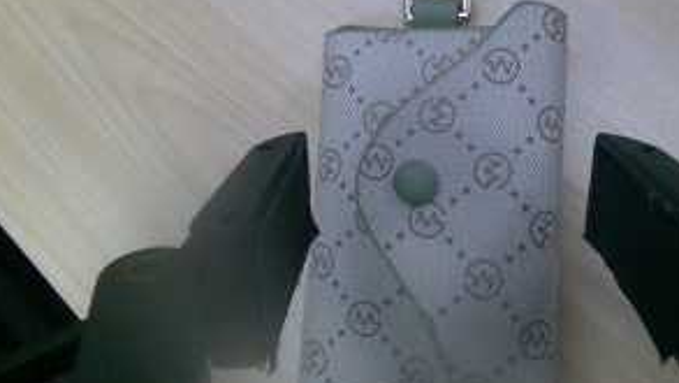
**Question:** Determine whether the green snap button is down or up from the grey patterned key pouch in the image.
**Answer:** up

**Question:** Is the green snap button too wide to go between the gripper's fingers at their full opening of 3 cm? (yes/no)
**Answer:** no

